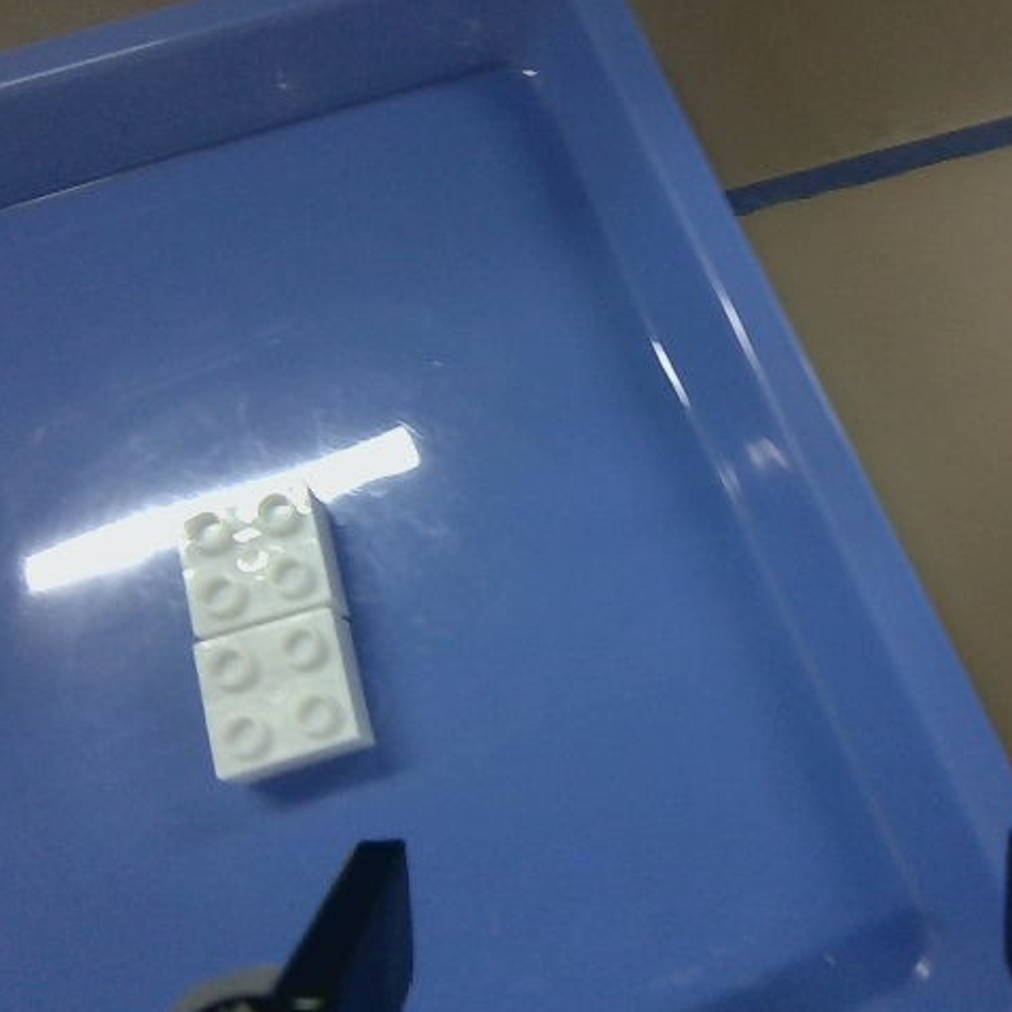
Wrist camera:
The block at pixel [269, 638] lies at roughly 22.7 centimeters from the camera.
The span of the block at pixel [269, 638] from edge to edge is 3.4 centimeters.
